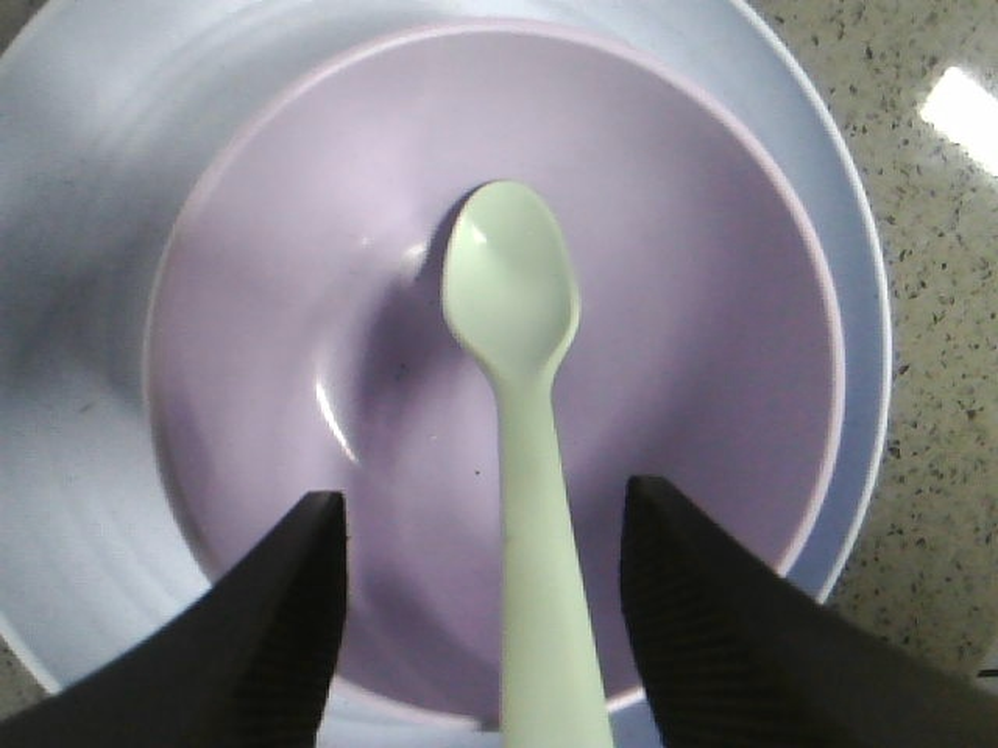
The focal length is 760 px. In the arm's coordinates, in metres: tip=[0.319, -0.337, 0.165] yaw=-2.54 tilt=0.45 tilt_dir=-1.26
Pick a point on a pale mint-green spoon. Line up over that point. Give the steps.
Pale mint-green spoon: at (510, 292)
Where the gripper would land: (436, 477)
Gap right in the image ≈ 0.017 m
Gap up in the image ≈ 0.046 m
Image right, in the arm's axes = (cos(yaw), sin(yaw)) = (cos(-2.54), sin(-2.54)) = (-0.824, -0.566)
Image up, in the arm's axes = (-sin(yaw), cos(yaw)) = (0.566, -0.824)
Move = gap right * image right + gap up * image up = 0.017 * (-0.824, -0.566) + 0.046 * (0.566, -0.824) = (0.012, -0.048) m
Target = tip + move = (0.319, -0.337) + (0.012, -0.048) = (0.331, -0.385) m
Distance to move = sqrt(0.012^2 + (-0.048)^2) = 0.049 m
Lined up to begin with (within 0.02 m)? 0.049 >= 0.02, so no
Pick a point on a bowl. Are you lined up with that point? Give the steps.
Bowl: at (306, 370)
Where the gripper would land: (436, 477)
Gap right in the image ≈ -0.031 m
Gap up in the image ≈ 0.025 m
Image right, in the arm's axes = (cos(yaw), sin(yaw)) = (cos(-2.54), sin(-2.54)) = (-0.824, -0.566)
Image up, in the arm's axes = (-sin(yaw), cos(yaw)) = (0.566, -0.824)
Move = gap right * image right + gap up * image up = -0.031 * (-0.824, -0.566) + 0.025 * (0.566, -0.824) = (0.040, -0.003) m
Target = tip + move = (0.319, -0.337) + (0.040, -0.003) = (0.359, -0.340) m
Distance to move = sqrt(0.040^2 + (-0.003)^2) = 0.040 m
Lined up (within 0.02 m)? 0.040 >= 0.02, so no
